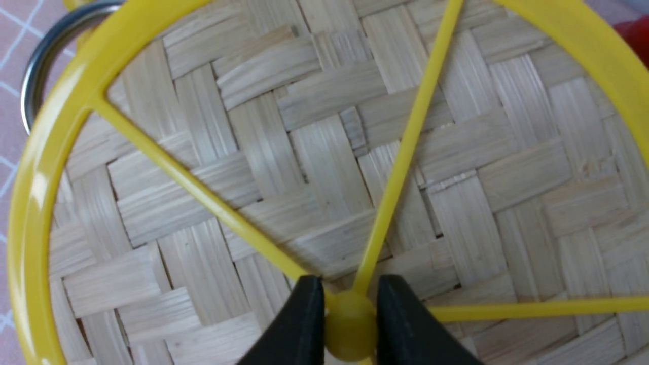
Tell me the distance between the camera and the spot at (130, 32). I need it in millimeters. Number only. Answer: 133
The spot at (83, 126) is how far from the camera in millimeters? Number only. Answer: 136
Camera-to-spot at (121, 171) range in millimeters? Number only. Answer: 132
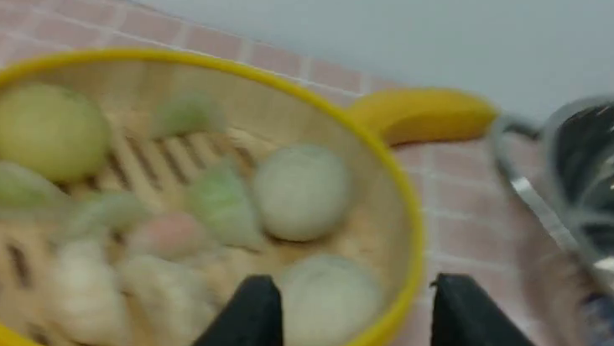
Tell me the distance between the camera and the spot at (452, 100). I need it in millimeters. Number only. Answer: 523
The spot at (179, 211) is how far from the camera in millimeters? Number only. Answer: 336
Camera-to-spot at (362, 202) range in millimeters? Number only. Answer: 388
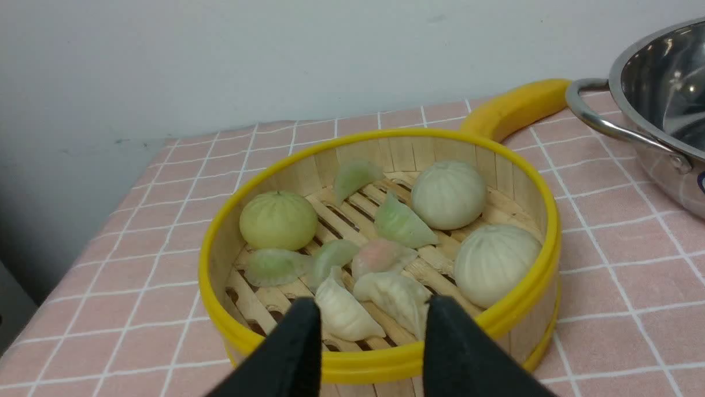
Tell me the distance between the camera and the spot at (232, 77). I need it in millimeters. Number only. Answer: 578
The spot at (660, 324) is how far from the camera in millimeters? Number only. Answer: 292
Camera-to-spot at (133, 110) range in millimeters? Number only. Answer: 613
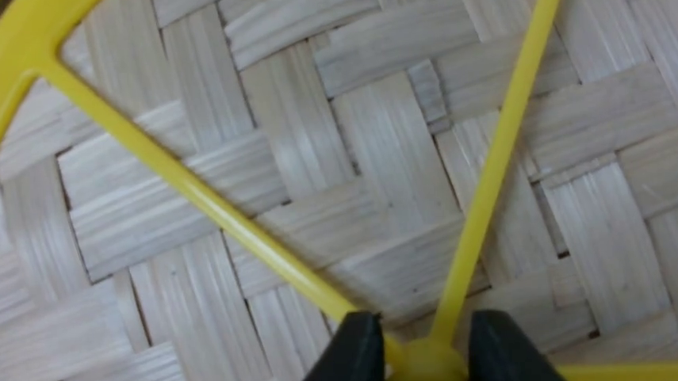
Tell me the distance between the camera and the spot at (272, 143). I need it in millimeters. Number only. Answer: 137
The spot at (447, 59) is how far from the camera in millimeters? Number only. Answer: 134
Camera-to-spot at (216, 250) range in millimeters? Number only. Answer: 137
